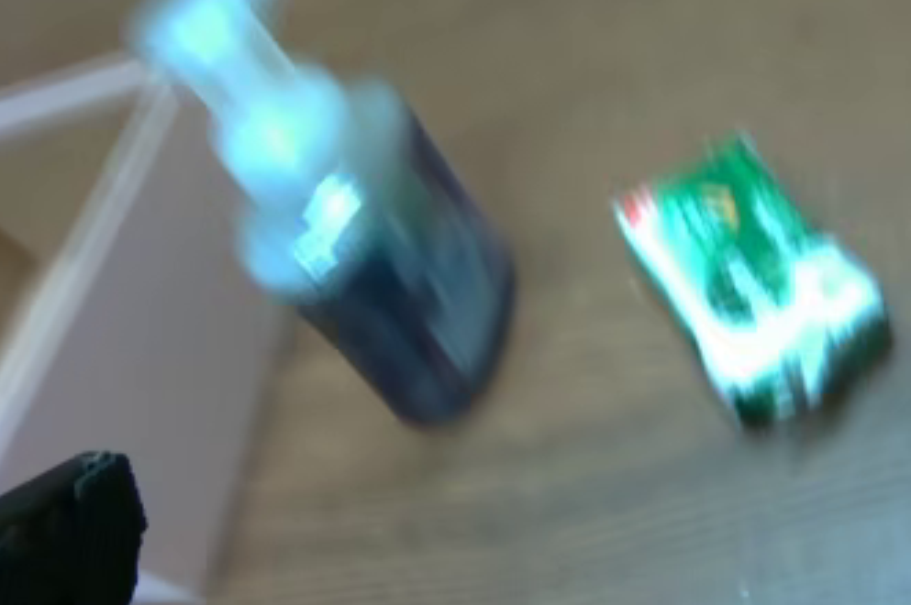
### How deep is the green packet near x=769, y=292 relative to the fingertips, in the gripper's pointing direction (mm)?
165 mm

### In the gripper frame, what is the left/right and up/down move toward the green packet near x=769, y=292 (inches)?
2.6 in right, then 2.9 in down

